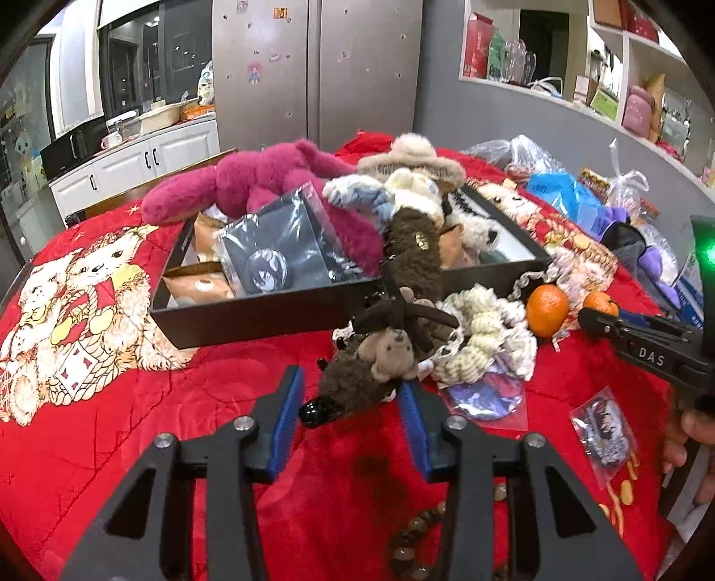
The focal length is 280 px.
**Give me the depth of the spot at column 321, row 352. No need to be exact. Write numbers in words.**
Seventeen centimetres.

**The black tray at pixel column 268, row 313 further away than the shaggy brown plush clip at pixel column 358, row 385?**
Yes.

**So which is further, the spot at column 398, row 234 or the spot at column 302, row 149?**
The spot at column 302, row 149.

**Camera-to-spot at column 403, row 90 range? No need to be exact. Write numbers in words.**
Ninety-seven centimetres.

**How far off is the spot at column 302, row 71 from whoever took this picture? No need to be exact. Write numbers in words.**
Eighty-two centimetres.

